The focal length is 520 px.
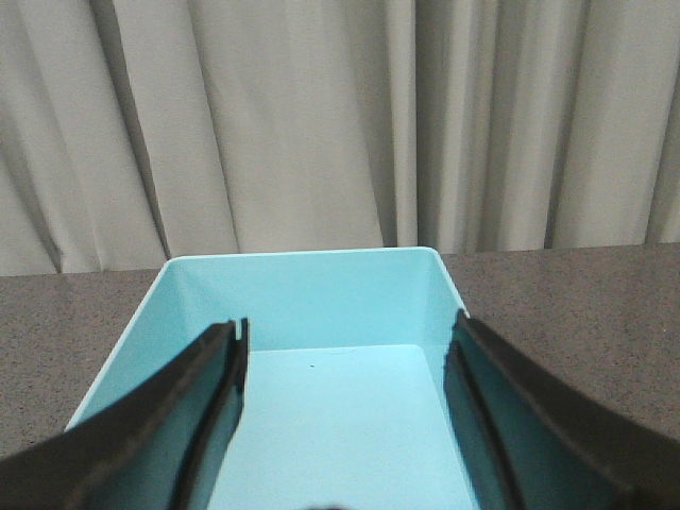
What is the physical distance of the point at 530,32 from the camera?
0.61 m

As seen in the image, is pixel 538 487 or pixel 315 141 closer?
pixel 538 487

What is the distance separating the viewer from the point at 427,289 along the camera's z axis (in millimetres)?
468

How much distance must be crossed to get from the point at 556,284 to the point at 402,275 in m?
0.24

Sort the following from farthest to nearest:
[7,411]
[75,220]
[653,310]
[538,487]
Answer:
[75,220] > [653,310] > [7,411] > [538,487]

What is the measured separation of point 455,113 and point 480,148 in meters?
0.07

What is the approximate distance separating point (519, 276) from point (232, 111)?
40.0cm

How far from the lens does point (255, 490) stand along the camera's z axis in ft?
1.17

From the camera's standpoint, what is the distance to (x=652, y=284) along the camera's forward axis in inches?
23.79

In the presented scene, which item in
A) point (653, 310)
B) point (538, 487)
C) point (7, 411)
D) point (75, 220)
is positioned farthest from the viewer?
point (75, 220)

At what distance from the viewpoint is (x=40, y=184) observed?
0.63m

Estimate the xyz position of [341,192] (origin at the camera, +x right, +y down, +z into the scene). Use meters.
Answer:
(0.001, -0.048, 0.651)

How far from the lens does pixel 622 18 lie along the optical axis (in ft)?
1.94

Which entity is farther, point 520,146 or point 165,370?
point 520,146

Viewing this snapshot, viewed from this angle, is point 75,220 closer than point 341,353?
No

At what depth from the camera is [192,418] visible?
89mm

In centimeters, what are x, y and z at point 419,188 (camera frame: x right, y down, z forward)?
(10.5, -5.7, 69.8)

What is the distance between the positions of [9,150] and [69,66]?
144 millimetres

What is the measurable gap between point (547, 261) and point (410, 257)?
281 millimetres

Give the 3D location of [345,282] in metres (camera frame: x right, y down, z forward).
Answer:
(0.005, 0.046, 0.474)

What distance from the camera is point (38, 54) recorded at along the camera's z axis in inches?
22.01

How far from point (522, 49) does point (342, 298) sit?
38.0 cm

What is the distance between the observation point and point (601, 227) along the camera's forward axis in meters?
0.70
